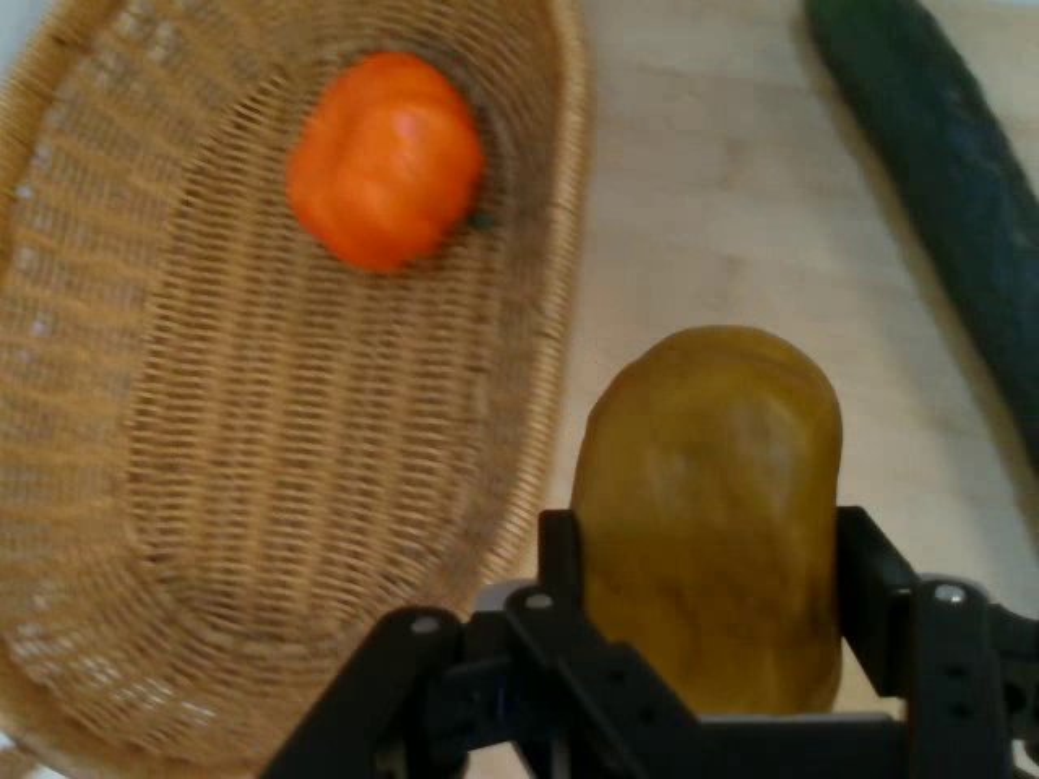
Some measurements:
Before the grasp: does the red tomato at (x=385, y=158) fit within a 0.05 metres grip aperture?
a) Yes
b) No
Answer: b) No
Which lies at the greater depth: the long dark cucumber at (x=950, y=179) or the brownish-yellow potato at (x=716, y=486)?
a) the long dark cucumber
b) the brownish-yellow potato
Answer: a) the long dark cucumber
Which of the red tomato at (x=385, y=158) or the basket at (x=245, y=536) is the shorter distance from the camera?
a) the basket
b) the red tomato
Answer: b) the red tomato
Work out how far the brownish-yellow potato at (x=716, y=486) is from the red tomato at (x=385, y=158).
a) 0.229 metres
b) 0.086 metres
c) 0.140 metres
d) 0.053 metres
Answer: a) 0.229 metres
